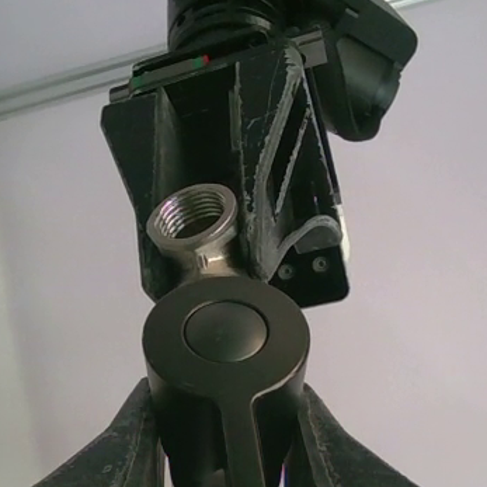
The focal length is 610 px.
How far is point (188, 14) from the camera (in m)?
0.253
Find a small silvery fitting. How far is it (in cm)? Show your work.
Position in the image: (192, 229)
Endpoints: (148, 233), (236, 232)
Apparent size = sqrt((236 - 148)^2 + (233 - 232)^2) = 88 px
Actual size: about 2.4 cm
Depth = focal length * actual size / apparent size = 610 * 2.4 / 88 = 16.6 cm
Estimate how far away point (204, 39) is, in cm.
23.5
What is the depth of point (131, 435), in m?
0.103
